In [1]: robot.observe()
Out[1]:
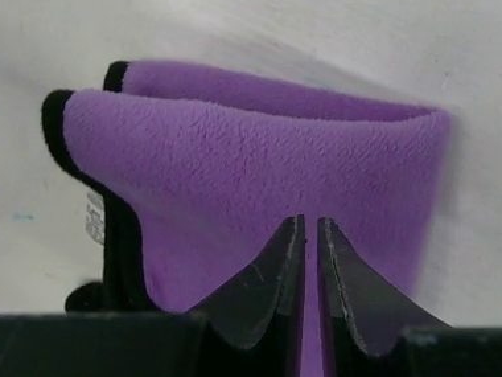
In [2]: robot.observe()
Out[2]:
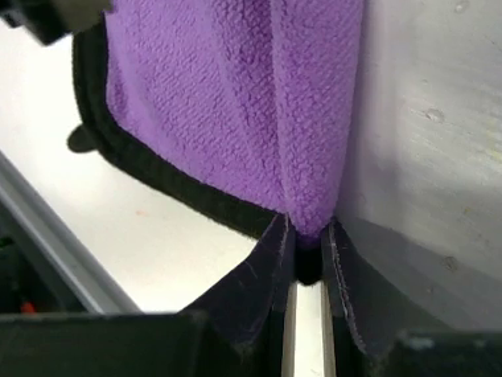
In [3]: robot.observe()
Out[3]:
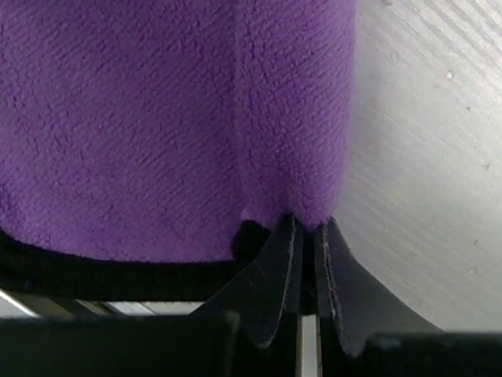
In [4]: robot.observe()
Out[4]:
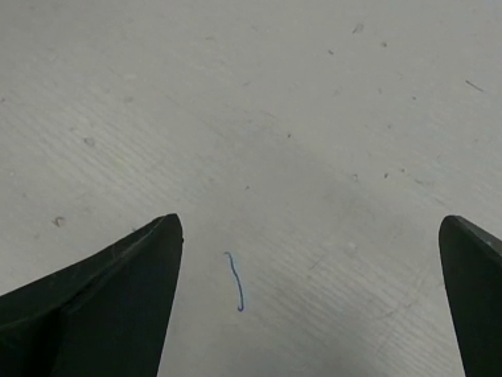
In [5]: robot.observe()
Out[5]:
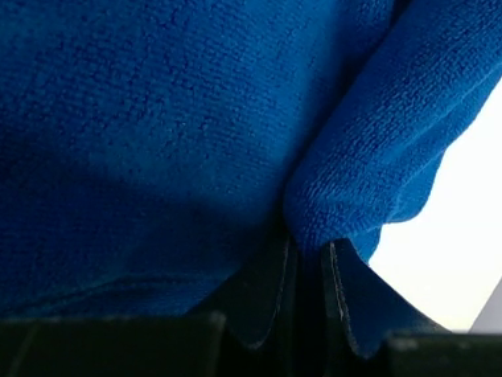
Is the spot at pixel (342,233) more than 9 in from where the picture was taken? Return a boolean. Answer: false
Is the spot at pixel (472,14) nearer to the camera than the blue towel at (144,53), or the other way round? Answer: the blue towel at (144,53)
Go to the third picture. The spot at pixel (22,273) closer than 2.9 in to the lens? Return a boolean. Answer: false
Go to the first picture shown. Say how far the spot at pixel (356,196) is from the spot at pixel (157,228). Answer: 3.8 in
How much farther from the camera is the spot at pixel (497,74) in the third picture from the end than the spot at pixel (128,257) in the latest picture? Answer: 1.3 in
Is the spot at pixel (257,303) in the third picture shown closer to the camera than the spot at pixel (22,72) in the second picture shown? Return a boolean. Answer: true
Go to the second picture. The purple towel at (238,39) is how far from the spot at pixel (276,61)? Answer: 0.7 in
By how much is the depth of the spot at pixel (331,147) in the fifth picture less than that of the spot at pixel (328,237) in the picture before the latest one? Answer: 3.6 in
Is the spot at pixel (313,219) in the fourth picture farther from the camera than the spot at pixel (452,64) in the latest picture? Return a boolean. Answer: true
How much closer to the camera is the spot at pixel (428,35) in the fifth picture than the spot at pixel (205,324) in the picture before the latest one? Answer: 3.5 in
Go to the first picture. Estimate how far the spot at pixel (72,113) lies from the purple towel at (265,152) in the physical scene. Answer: 2.8 in
